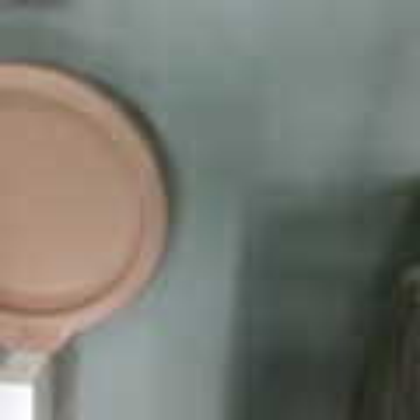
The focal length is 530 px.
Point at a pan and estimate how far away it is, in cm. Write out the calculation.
Position in the image: (64, 211)
Endpoints: (83, 327), (84, 85)
Size in pixels = √((84 − 83)² + (327 − 85)²) = 242 px
True size ≈ 12.0 cm
Depth = focal length × true size ÷ size in pixels = 530 × 12.0 ÷ 242 = 26.3 cm
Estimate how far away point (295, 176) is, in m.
0.27
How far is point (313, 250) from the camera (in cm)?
27.8
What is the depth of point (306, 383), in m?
0.31
